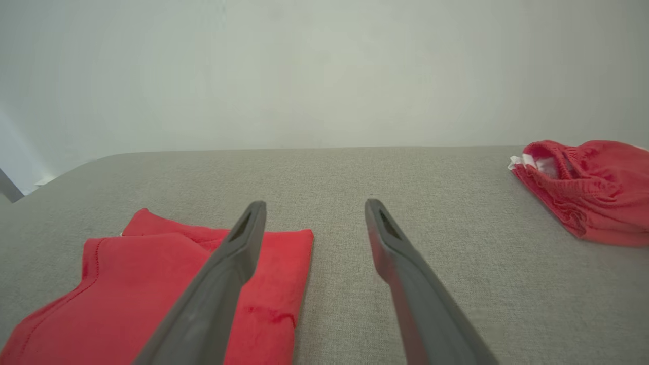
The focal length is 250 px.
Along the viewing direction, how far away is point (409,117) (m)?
The camera sees point (409,117) at a depth of 0.561m.
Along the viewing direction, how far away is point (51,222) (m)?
The camera sees point (51,222) at a depth of 0.336m.
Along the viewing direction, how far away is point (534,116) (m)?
The camera sees point (534,116) at a depth of 0.509m.
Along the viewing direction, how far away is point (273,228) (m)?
The camera sees point (273,228) at a depth of 0.271m.
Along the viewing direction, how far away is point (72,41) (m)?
The camera sees point (72,41) at a depth of 0.606m.
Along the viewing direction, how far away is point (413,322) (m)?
The camera sees point (413,322) at a depth of 0.064m.
